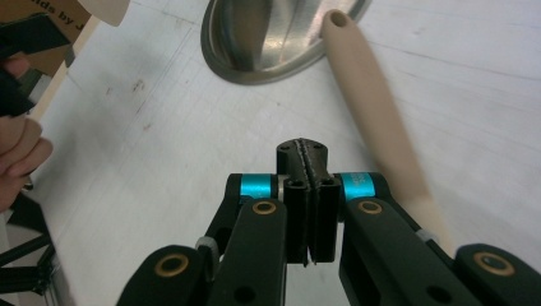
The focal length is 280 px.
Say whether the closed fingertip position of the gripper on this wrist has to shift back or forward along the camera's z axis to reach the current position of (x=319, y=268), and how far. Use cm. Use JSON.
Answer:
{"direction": "forward", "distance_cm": 2.2}

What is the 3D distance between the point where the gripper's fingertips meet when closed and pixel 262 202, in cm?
4.2

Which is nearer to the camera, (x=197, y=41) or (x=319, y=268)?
(x=319, y=268)

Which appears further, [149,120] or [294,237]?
[149,120]

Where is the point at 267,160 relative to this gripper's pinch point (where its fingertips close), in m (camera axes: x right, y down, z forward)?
(-0.011, -0.002, 0.056)

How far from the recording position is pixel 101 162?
0.859ft

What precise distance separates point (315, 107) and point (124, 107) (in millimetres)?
202

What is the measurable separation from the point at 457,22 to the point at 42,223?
0.402 meters

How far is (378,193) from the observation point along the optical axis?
80 millimetres

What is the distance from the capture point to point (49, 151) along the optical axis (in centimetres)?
26.0

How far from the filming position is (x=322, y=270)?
134mm

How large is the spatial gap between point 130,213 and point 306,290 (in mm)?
154

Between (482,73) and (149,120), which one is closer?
(482,73)

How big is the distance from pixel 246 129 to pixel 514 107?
0.137m

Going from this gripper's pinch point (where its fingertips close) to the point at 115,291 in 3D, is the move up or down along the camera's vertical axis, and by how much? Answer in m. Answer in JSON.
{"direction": "down", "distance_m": 0.095}

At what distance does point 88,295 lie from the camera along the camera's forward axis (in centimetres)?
21.5

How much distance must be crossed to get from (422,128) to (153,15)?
29.3cm

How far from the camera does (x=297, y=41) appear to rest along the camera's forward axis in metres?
0.182

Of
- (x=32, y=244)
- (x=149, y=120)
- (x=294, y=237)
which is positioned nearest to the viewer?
(x=294, y=237)

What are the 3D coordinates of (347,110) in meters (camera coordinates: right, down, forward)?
(0.042, -0.023, 0.152)

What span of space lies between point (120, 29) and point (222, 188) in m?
0.270

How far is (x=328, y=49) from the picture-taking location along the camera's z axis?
0.160m

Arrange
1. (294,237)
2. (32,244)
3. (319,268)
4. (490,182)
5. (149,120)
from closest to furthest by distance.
(294,237)
(490,182)
(319,268)
(149,120)
(32,244)

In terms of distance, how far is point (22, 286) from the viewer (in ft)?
3.986

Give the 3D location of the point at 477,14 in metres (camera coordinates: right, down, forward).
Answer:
(0.100, -0.067, 0.133)

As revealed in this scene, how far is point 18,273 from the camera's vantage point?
1.205 m

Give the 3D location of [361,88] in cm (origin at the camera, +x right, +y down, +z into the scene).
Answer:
(4.6, -3.2, 14.0)
